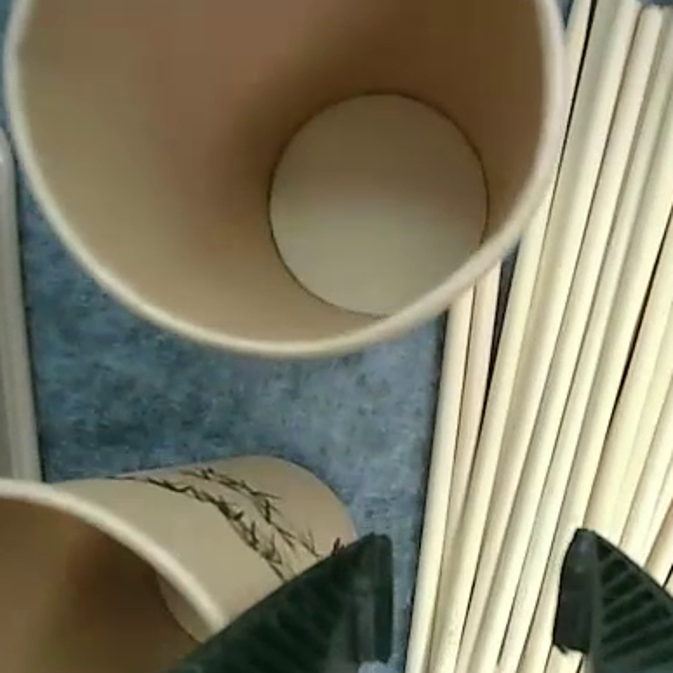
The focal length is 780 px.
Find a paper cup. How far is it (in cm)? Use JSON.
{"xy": [286, 178], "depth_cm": 19.0}
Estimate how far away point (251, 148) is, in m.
0.17
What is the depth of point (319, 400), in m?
0.20
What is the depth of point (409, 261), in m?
0.19
